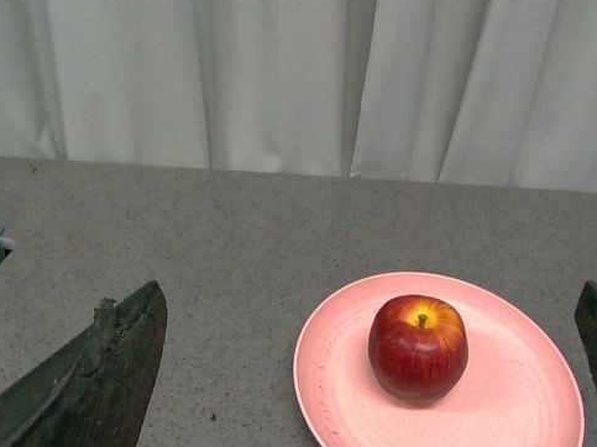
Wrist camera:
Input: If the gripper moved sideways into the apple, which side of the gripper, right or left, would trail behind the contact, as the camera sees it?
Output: left
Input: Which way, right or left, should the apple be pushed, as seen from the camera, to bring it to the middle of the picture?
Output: left
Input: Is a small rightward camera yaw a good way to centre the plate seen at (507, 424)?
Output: yes
